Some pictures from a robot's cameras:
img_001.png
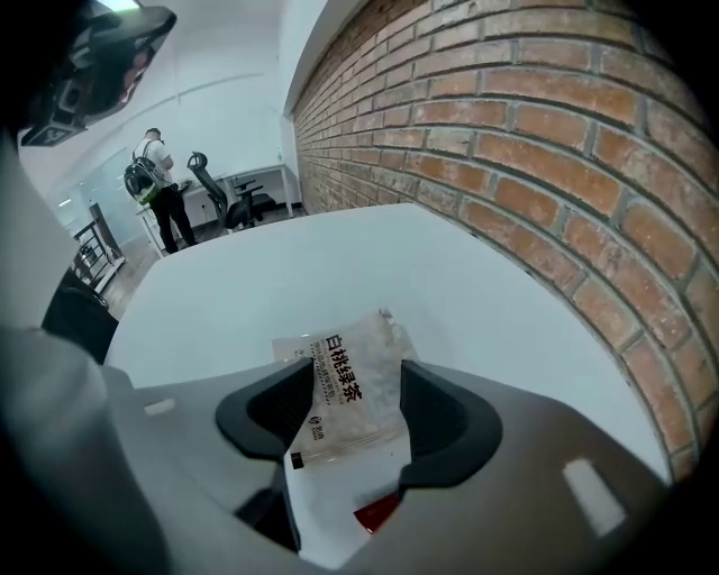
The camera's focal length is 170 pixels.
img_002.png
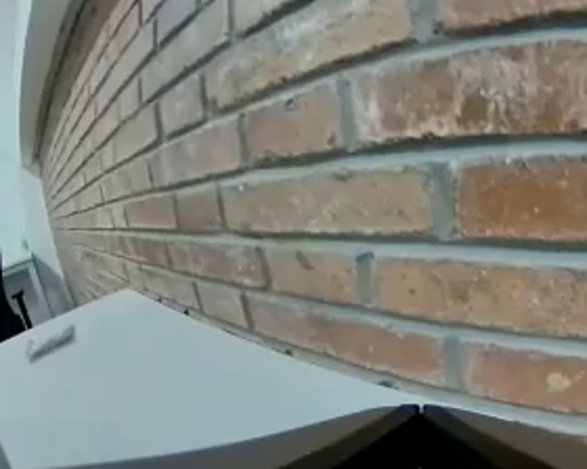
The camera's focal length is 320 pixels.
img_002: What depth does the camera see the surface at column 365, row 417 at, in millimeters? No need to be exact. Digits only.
92
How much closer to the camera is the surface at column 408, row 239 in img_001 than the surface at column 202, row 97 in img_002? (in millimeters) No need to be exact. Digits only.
82
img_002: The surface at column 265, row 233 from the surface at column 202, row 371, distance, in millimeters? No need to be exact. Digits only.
164
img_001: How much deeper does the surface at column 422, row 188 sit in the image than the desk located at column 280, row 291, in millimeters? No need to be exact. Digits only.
179
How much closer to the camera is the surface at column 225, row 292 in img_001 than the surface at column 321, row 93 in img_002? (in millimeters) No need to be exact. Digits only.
51
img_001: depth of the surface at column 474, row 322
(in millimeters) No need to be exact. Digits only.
138
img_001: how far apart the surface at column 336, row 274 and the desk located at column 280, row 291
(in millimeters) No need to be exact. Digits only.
62
